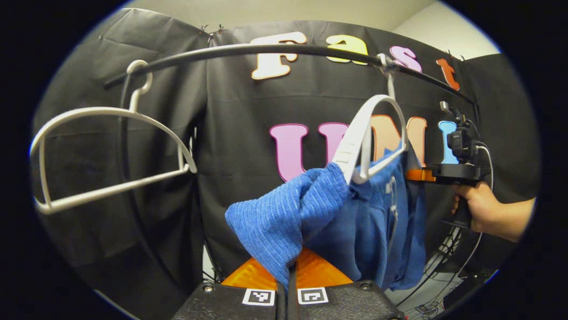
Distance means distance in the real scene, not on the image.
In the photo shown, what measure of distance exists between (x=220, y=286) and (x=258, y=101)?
0.710m

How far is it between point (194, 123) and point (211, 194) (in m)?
0.358

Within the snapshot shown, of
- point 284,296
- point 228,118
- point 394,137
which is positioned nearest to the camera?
point 284,296

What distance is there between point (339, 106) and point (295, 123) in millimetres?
193

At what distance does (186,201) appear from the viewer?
1.979ft

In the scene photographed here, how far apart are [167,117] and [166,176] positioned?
43.9 centimetres

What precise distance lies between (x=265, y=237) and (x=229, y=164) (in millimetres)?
632

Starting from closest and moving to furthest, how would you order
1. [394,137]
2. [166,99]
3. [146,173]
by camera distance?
[146,173] < [166,99] < [394,137]

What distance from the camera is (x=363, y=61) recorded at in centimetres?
18.6

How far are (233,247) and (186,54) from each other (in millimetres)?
843

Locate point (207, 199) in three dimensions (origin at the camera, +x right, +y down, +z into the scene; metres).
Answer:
(-0.342, 0.194, 0.692)

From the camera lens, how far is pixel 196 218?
0.649 meters

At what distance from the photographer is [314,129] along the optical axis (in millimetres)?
654

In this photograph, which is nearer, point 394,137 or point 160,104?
point 160,104

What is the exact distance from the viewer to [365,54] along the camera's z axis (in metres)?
0.183

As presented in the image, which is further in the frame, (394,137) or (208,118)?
(208,118)

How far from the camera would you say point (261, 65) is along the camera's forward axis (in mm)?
665

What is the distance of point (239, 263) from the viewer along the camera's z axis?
2.349ft

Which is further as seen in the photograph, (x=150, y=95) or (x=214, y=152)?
(x=214, y=152)

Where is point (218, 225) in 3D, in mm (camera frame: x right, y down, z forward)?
(-298, 337, 693)

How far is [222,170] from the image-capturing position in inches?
27.15

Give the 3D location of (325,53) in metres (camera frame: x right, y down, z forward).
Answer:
(0.054, -0.157, 0.177)

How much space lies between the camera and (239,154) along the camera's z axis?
0.687 m
